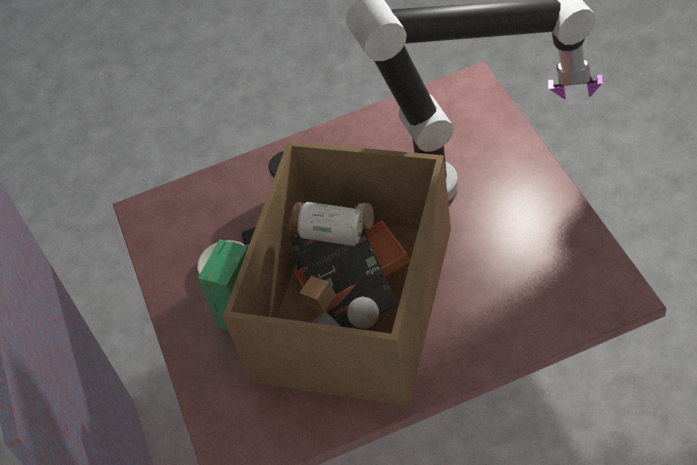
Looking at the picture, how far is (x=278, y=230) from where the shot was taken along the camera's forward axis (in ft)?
6.435

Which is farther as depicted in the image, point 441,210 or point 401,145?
point 401,145

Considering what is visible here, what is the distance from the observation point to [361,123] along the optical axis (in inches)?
90.63

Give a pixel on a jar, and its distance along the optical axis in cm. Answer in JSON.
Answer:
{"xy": [327, 223], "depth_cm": 187.6}

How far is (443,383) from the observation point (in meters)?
1.877

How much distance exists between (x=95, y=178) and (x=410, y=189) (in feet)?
5.410

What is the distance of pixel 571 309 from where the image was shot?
1.935 meters

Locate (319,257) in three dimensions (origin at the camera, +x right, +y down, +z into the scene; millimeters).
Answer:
(-53, 47, 1956)

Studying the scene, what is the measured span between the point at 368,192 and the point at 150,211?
496mm

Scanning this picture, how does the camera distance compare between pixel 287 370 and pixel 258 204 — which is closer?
pixel 287 370

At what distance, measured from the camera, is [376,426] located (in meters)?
1.843

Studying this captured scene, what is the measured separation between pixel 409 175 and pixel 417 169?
0.027 metres

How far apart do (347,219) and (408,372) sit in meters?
0.291

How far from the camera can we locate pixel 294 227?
189.7cm

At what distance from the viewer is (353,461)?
263.0 cm

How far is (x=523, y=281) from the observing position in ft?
6.522

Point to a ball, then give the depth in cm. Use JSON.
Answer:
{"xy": [363, 312], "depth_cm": 186.1}

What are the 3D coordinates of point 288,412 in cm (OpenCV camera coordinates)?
(-10.7, 32.2, 188.4)

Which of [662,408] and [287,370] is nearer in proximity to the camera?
[287,370]
